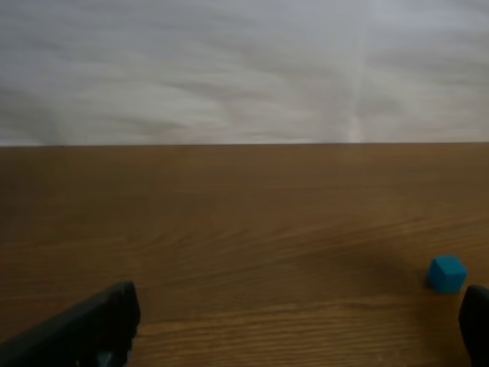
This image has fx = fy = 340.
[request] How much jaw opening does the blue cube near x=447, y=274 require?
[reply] about 38mm
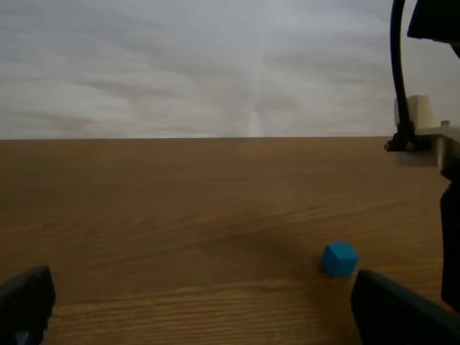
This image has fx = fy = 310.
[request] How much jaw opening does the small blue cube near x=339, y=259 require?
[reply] about 36mm
